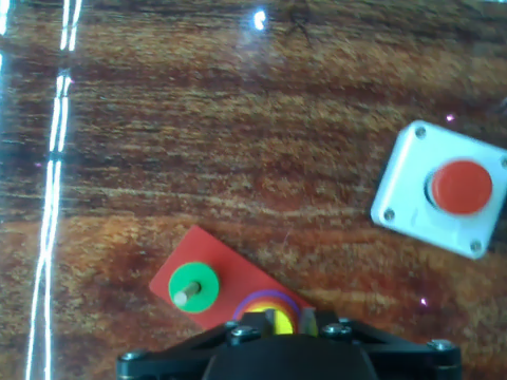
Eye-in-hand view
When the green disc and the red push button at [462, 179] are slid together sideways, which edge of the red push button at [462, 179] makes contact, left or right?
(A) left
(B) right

A

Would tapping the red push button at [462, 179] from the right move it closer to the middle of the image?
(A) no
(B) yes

B

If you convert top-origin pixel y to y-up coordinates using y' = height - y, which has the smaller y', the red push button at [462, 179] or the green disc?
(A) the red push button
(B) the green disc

B

